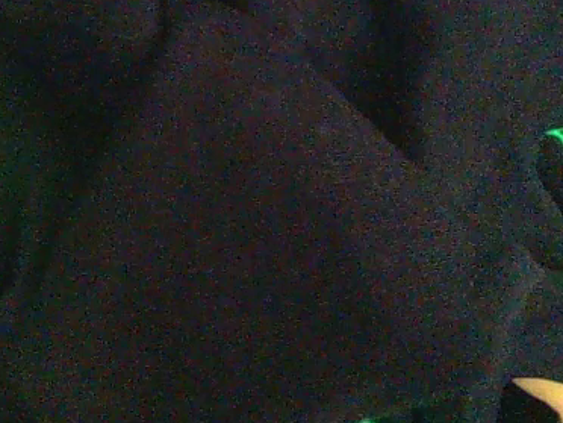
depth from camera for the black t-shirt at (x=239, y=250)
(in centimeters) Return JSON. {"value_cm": 9.0}
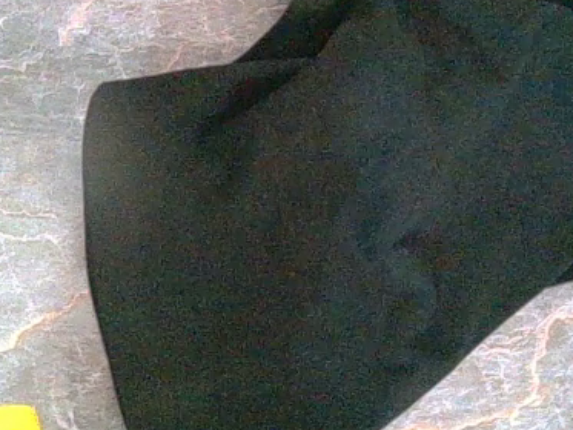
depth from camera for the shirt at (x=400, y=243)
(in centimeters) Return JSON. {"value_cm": 30.4}
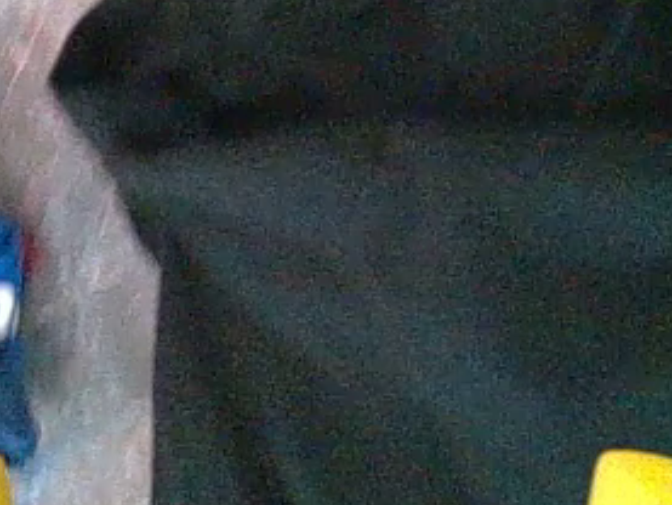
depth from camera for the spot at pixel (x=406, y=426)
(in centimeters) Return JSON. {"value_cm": 28.4}
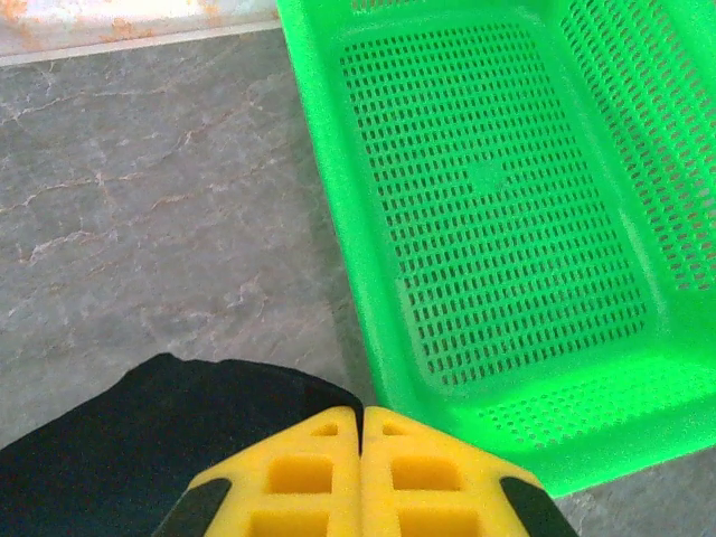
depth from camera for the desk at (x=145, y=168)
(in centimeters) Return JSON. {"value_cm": 31.4}
